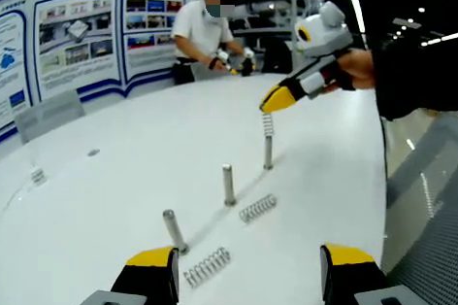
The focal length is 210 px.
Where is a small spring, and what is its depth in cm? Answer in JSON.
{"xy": [266, 204], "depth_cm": 26.8}
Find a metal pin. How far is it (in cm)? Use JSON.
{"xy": [169, 215], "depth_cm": 17.5}
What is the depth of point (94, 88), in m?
1.683
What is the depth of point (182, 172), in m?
0.345
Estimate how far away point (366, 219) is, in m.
0.230
